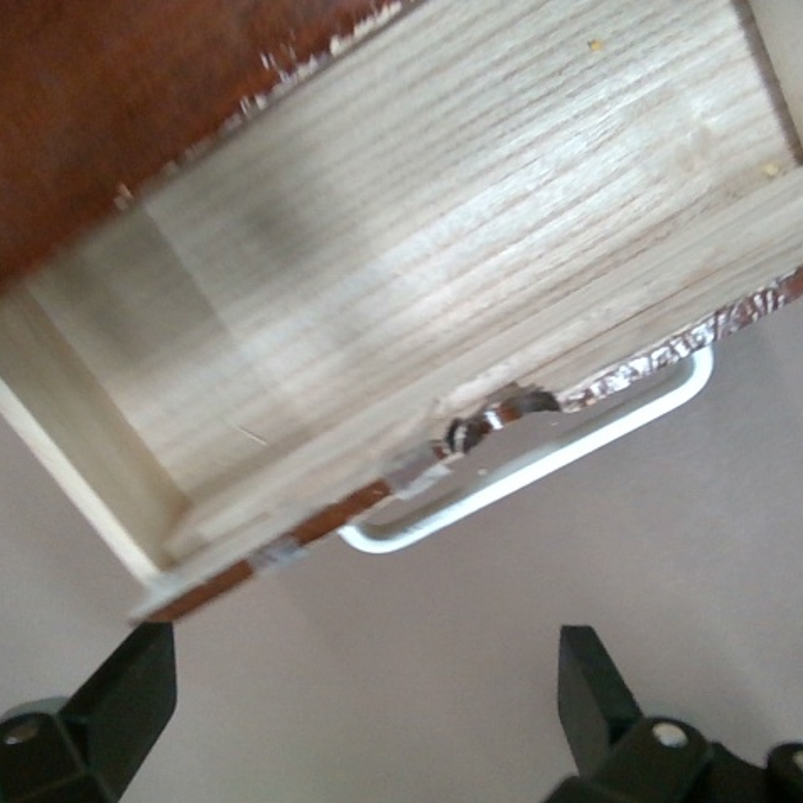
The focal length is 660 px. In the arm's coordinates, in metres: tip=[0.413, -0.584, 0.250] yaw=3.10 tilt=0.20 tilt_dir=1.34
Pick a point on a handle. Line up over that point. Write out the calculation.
Handle: pixel (387, 538)
Spot straight below the gripper: (407, 396)
Gap right in the picture ≈ -0.004 m
Gap up in the picture ≈ -0.023 m
Picture right, in the arm's axes = (cos(yaw), sin(yaw)) = (cos(3.10), sin(3.10)) = (-0.999, 0.042)
Picture up, in the arm's axes = (-sin(yaw), cos(yaw)) = (-0.042, -0.999)
Move = gap right × picture right + gap up × picture up = -0.004 × (-0.999, 0.042) + (-0.023) × (-0.042, -0.999) = (0.005, 0.023) m
Goal = tip + move = (0.413, -0.584) + (0.005, 0.023) = (0.418, -0.561) m
Length of the move = √(0.005² + 0.023²) = 0.024 m
Lined up already (within 0.02 m)? 0.024 ≥ 0.02, so no
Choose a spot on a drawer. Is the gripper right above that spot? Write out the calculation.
Drawer: pixel (550, 194)
Spot straight below the gripper: (407, 396)
Gap right in the picture ≈ 0.064 m
Gap up in the picture ≈ 0.115 m
Picture right, in the arm's axes = (cos(yaw), sin(yaw)) = (cos(3.10), sin(3.10)) = (-0.999, 0.042)
Picture up, in the arm's axes = (-sin(yaw), cos(yaw)) = (-0.042, -0.999)
Move = gap right × picture right + gap up × picture up = 0.064 × (-0.999, 0.042) + 0.115 × (-0.042, -0.999) = (-0.069, -0.112) m
Goal = tip + move = (0.413, -0.584) + (-0.069, -0.112) = (0.344, -0.696) m
Length of the move = √((-0.069)² + (-0.112)²) = 0.132 m
Lined up (within 0.02 m)? 0.132 ≥ 0.02, so no
